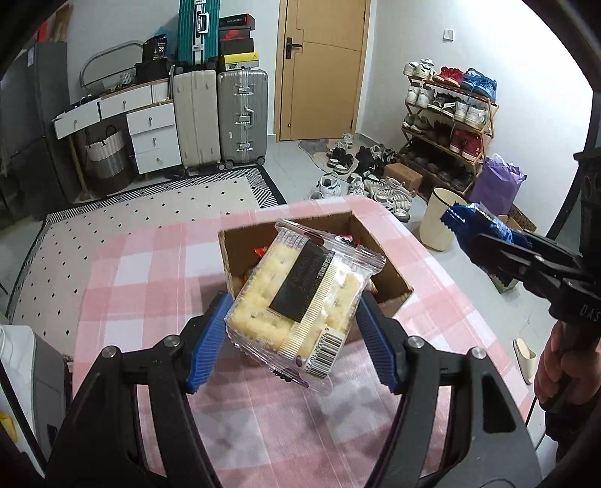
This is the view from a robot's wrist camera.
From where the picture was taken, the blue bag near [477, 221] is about 11.4 cm away.
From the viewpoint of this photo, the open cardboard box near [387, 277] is 29.4 cm away.
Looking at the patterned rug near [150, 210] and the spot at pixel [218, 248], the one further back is the patterned rug near [150, 210].
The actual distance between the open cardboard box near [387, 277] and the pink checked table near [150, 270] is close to 38.8 cm.
